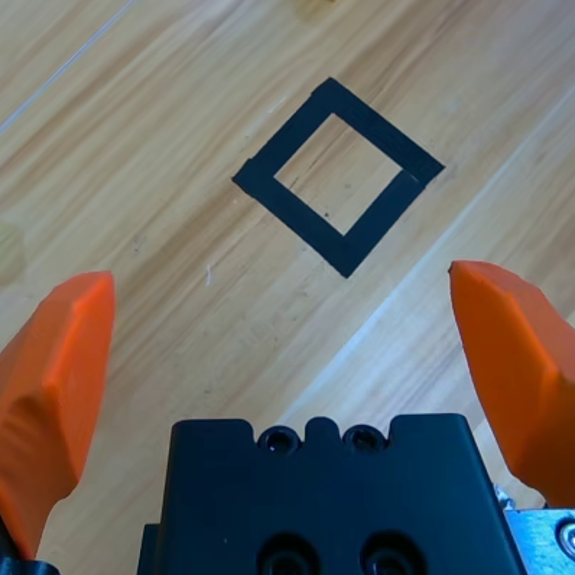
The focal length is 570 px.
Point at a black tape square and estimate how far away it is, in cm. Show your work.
Position in the image: (347, 250)
Edge pixels: (282, 126), (394, 222)
Apparent size = √((394 - 282)² + (222 - 126)²) = 148 px
Actual size ≈ 10.1 cm
Distance = focal length · actual size / apparent size = 570 · 10.1 / 148 = 38.9 cm
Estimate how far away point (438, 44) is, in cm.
40.0
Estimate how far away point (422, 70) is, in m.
0.397
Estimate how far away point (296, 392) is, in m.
0.356
